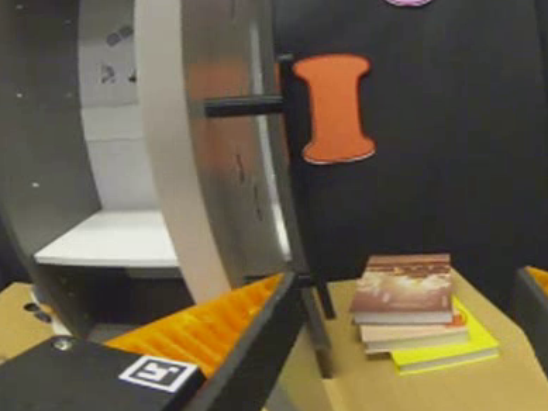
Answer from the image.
### Looking at this photo, what's the depth of the point at (28, 234)?
10.3 inches

### Depth reading at the point at (64, 75)?
12.0 inches

### How far does the point at (109, 93) sit from the point at (28, 234)?
5.5 inches

### the depth at the point at (65, 283)?
12.0 inches

### The point at (371, 323) — depth?
11.7 inches

### Of the two, the point at (234, 308) and the point at (109, 93), which is closest to the camera?
the point at (234, 308)

### Now find how far the point at (234, 308) is from the point at (161, 355).
1.1 inches

### Report the depth value at the point at (161, 355).
3.9 inches

